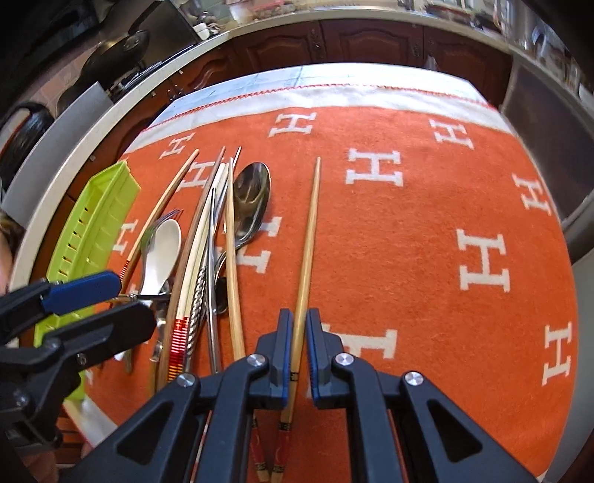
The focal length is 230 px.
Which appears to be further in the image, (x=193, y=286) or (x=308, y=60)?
(x=308, y=60)

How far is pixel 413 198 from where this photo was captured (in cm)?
15.0

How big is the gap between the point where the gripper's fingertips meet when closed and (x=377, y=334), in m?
0.046

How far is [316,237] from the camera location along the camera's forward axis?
152 mm

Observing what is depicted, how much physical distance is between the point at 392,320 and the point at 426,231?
0.218 feet

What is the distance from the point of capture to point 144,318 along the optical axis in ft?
0.262

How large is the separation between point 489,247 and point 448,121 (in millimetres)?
164

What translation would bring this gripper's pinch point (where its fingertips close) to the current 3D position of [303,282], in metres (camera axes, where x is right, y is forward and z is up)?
(0.002, 0.006, 0.021)

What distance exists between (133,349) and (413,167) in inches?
11.10

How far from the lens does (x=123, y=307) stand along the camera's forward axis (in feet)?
0.235

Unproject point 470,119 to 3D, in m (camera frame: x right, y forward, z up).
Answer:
(0.216, 0.182, 0.170)

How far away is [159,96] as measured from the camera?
406 mm

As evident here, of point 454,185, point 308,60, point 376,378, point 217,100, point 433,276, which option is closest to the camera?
point 376,378

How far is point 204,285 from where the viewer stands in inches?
5.75

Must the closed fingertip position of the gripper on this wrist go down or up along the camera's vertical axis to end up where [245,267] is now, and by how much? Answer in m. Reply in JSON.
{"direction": "up", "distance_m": 0.029}

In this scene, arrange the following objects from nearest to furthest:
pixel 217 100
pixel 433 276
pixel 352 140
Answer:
pixel 433 276 < pixel 352 140 < pixel 217 100

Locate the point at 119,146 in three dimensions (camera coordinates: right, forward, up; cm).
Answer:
(-40.7, 35.3, 24.9)

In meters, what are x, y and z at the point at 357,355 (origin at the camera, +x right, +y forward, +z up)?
(0.033, 0.115, -0.055)

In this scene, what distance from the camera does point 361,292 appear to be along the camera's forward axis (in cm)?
13.0

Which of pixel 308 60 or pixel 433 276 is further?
pixel 308 60

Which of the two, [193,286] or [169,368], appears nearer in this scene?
[169,368]

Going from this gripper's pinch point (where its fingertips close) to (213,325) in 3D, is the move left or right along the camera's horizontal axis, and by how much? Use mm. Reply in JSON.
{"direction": "left", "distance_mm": 53}

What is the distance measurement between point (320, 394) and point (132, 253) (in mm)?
213

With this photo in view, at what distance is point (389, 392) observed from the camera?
0.065 meters

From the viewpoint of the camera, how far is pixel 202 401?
2.46 inches

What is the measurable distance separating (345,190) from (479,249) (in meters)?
0.111

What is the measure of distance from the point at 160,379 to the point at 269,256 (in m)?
0.113
